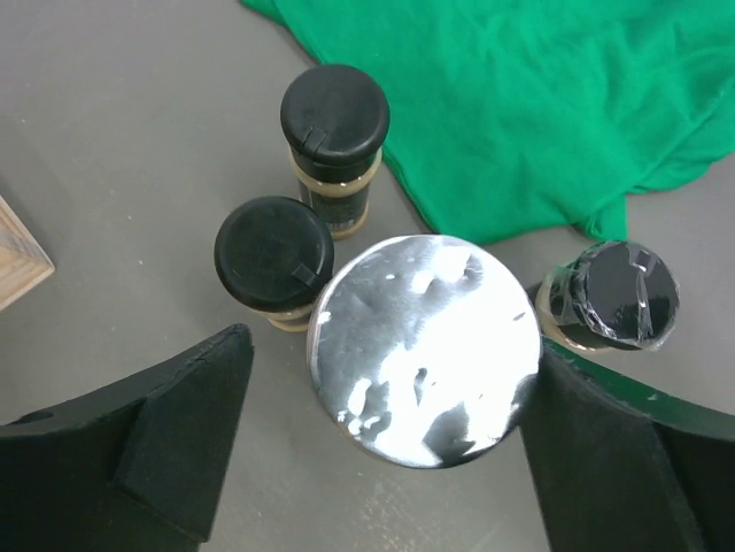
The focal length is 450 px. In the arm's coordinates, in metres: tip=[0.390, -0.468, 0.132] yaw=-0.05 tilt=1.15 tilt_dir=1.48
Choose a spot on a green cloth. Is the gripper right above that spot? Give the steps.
Green cloth: at (540, 109)
Spot straight below the gripper: (376, 334)
Error right in the image: about 0.104 m
Error up in the image: about 0.145 m
Image right, in the arm's axes = (cos(yaw), sin(yaw)) = (cos(-0.05), sin(-0.05)) = (0.999, -0.050)
Image up, in the arm's axes = (-sin(yaw), cos(yaw)) = (0.050, 0.999)
Move = error right * image right + error up * image up = 0.104 * (0.999, -0.050) + 0.145 * (0.050, 0.999) = (0.111, 0.140) m
Target = tip + move = (0.390, -0.468) + (0.111, 0.140) = (0.501, -0.328) m
Distance to move = sqrt(0.111^2 + 0.140^2) = 0.179 m
Lined up (within 0.02 m)? 0.179 >= 0.02, so no
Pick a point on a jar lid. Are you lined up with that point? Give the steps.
Jar lid: at (273, 247)
Spot straight below the gripper: (376, 334)
Error right in the image: about -0.035 m
Error up in the image: about 0.028 m
Image right, in the arm's axes = (cos(yaw), sin(yaw)) = (cos(-0.05), sin(-0.05)) = (0.999, -0.050)
Image up, in the arm's axes = (-sin(yaw), cos(yaw)) = (0.050, 0.999)
Move = error right * image right + error up * image up = -0.035 * (0.999, -0.050) + 0.028 * (0.050, 0.999) = (-0.034, 0.030) m
Target = tip + move = (0.390, -0.468) + (-0.034, 0.030) = (0.356, -0.438) m
Distance to move = sqrt((-0.034)^2 + 0.030^2) = 0.045 m
Lined up (within 0.02 m)? 0.045 >= 0.02, so no
